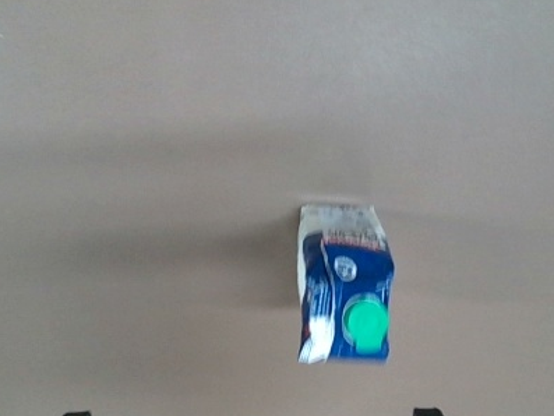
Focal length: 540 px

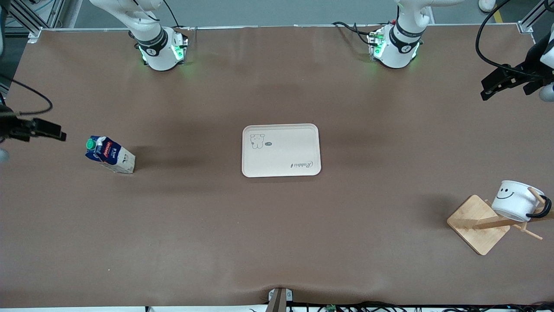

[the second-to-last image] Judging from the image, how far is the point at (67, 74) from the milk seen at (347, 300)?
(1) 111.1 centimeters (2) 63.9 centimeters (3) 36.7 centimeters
(3)
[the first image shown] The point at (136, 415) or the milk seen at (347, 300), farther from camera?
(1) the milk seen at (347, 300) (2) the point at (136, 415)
(2)
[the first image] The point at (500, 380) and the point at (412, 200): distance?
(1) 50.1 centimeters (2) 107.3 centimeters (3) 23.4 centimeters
(3)
